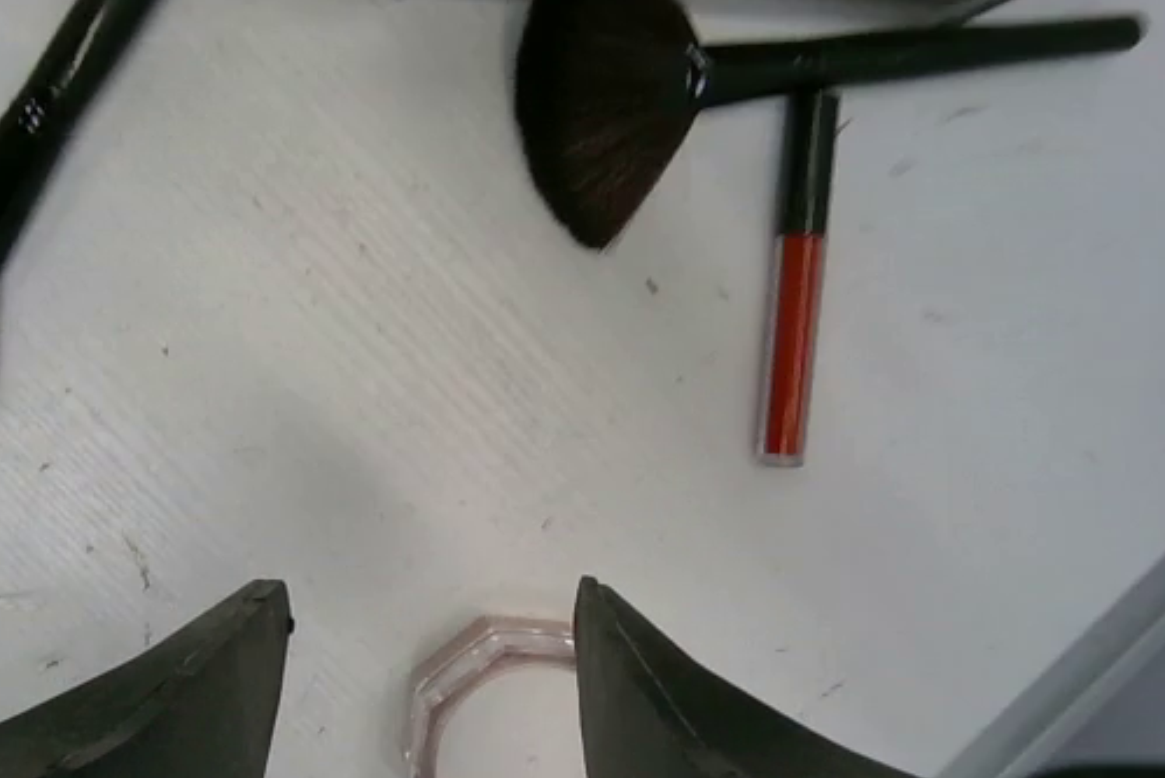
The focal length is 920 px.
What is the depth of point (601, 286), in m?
0.257
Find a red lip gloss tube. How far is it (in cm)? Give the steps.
Position in the image: (818, 106)
Edges: (780, 466), (815, 92)
Size in the image = sqrt((815 - 780)^2 + (466 - 92)^2) = 376 px
Real size: about 10.4 cm
Distance = focal length * real size / size in the image = 920 * 10.4 / 376 = 25.4 cm
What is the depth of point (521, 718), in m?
0.245
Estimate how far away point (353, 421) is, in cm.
25.1
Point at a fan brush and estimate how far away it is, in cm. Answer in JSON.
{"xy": [615, 75], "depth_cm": 23.4}
